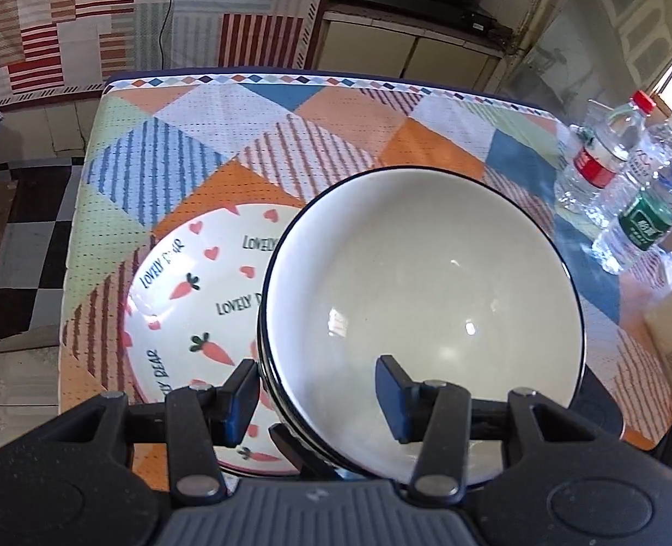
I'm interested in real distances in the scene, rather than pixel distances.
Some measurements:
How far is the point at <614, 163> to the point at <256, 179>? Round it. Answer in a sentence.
The distance is about 18 inches.
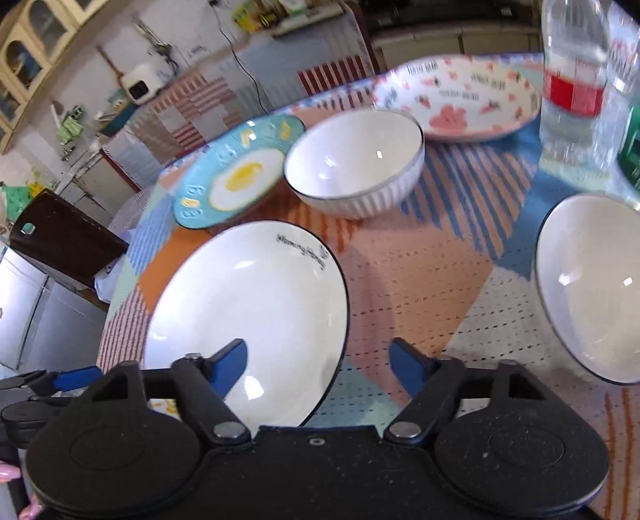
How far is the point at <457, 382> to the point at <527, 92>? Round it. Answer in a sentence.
The distance is about 14 inches.
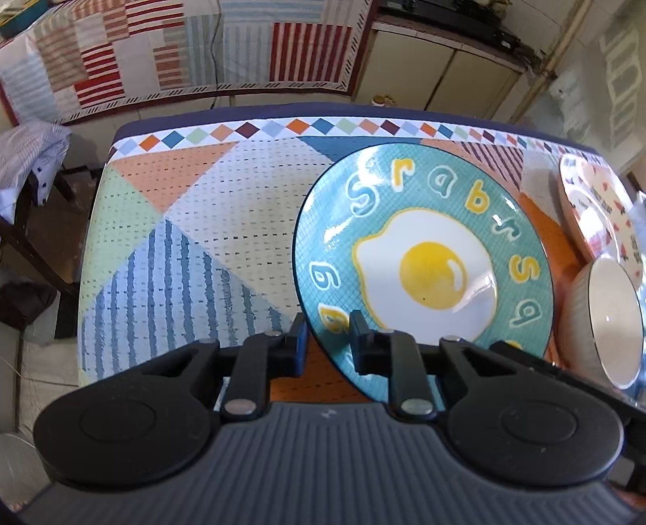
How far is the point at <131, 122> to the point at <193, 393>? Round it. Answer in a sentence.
The distance is about 11 inches.
